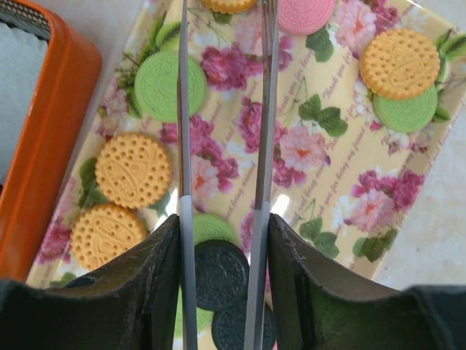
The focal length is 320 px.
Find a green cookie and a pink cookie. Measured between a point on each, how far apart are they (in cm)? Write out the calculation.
Green cookie: pixel (405, 114), depth ~ 21.3 cm
Pink cookie: pixel (304, 14), depth ~ 20.2 cm
Offset in the image plane ~ 9.5 cm
Depth offset = 21.3 - 20.2 = 1.1 cm
Total distance = sqrt(offset in the image plane**2 + depth offset**2) = sqrt(9.5**2 + 1.1**2) = 9.6 cm
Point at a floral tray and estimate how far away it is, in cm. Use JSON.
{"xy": [352, 167], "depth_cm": 22.3}
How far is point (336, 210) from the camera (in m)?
0.226
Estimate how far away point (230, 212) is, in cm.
21.7
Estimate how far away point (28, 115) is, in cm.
14.8
